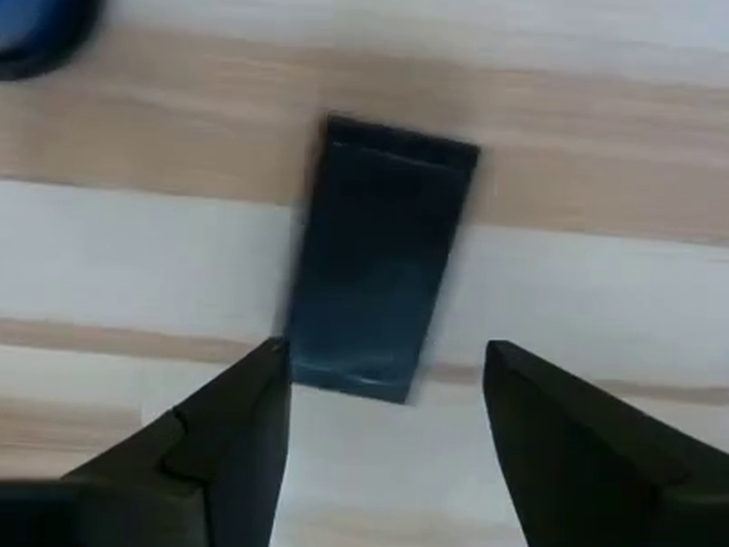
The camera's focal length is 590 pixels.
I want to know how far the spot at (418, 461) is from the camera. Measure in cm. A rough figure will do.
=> approx. 16 cm
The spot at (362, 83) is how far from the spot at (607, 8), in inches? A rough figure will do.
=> approx. 2 in
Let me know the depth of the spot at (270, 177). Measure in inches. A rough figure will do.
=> approx. 5 in
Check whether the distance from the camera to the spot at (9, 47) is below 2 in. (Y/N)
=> N
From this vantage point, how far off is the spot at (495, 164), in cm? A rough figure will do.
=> approx. 13 cm
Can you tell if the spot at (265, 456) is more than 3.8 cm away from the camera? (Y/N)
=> Y
